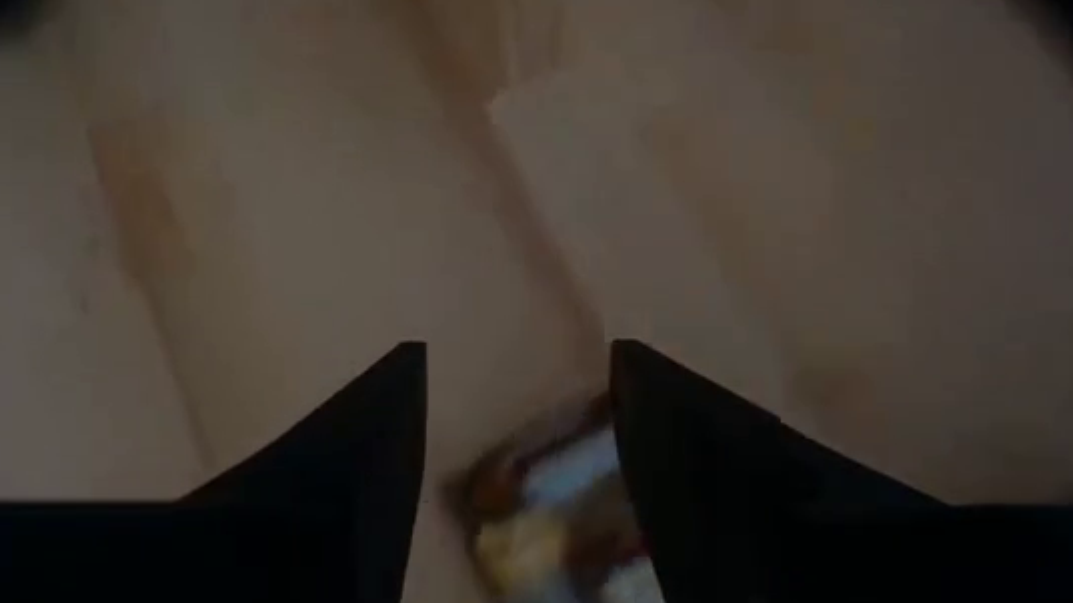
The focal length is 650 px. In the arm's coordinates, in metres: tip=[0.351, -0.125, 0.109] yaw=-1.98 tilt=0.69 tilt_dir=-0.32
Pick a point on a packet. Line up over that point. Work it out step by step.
Packet: pixel (551, 493)
Where the gripper would land: (523, 427)
Offset right in the image ≈ 0.007 m
Offset up in the image ≈ -0.020 m
Image right, in the arm's axes = (cos(yaw), sin(yaw)) = (cos(-1.98), sin(-1.98)) = (-0.398, -0.917)
Image up, in the arm's axes = (-sin(yaw), cos(yaw)) = (0.917, -0.398)
Move = offset right × image right + offset up × image up = 0.007 × (-0.398, -0.917) + (-0.020) × (0.917, -0.398) = (-0.021, 0.002) m
Target = tip + move = (0.351, -0.125) + (-0.021, 0.002) = (0.330, -0.123) m
Distance to move = √((-0.021)² + 0.002²) = 0.021 m
Lined up before the move (within 0.02 m)? 0.021 ≥ 0.02, so no
